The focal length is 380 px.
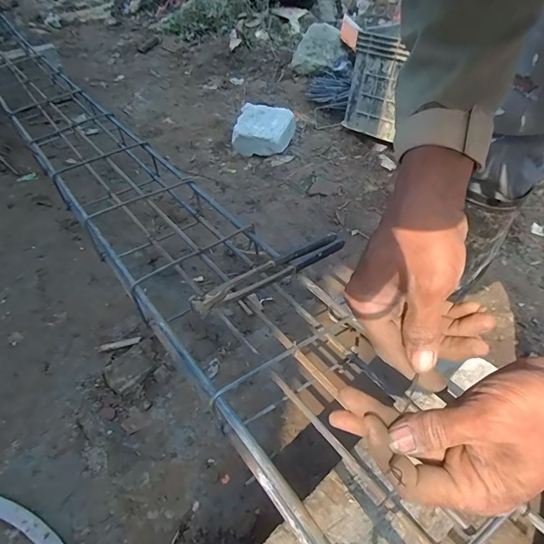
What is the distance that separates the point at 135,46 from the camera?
2.290 meters

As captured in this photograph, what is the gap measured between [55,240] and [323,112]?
44.31 inches

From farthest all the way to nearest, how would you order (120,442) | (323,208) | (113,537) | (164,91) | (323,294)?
(164,91) > (323,208) > (120,442) > (113,537) > (323,294)

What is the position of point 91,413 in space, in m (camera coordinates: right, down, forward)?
(-0.319, 0.251, 0.668)

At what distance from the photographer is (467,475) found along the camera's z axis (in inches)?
8.98

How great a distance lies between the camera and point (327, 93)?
1.577 meters

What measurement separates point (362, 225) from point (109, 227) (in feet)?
2.255

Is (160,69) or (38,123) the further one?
(160,69)

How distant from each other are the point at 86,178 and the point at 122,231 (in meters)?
0.328

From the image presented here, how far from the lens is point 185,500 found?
55.5 centimetres

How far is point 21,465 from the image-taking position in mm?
591

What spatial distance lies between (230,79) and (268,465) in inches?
73.57

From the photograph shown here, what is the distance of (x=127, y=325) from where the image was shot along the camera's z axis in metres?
0.790

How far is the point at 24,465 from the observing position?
0.589 m

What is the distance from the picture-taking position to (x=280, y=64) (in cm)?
184.7

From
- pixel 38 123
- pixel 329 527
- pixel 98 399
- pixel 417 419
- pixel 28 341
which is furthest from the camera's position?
pixel 38 123

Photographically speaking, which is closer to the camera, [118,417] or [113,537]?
[113,537]

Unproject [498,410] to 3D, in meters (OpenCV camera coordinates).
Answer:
(0.131, 0.080, 0.218)

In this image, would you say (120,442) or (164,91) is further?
(164,91)

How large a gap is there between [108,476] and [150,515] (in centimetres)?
9.0

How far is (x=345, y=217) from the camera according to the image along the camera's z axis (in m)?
1.063

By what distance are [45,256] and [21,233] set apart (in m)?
0.144

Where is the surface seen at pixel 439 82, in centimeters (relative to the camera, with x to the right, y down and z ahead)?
(11.9, -13.5, 26.8)
